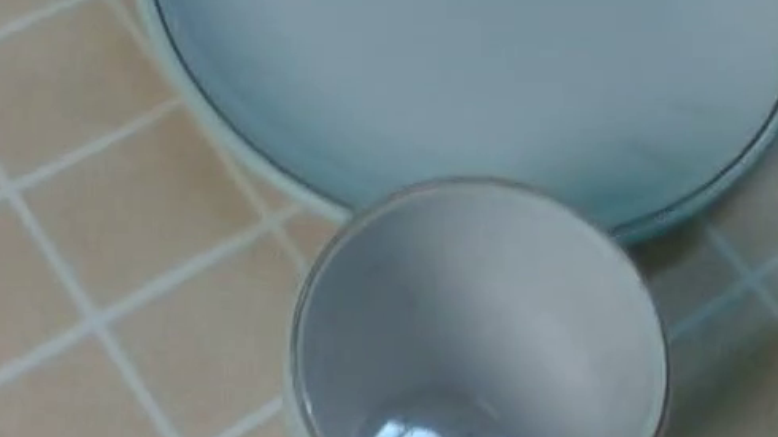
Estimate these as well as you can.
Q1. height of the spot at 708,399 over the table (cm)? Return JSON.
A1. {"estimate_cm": 0.0}

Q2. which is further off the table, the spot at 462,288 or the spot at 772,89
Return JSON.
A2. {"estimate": "spot at 462,288"}

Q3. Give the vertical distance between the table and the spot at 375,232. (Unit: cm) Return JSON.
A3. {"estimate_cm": 7.2}

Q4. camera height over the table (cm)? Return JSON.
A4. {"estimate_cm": 31.8}

